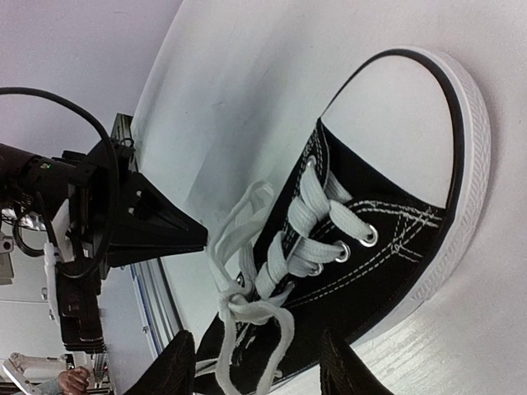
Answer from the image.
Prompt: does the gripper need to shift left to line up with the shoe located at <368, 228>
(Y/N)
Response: N

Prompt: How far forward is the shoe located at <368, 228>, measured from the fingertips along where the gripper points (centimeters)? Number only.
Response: 2.4

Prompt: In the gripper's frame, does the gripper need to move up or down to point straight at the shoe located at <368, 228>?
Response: up

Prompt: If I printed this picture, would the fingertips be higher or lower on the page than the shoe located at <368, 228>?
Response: lower

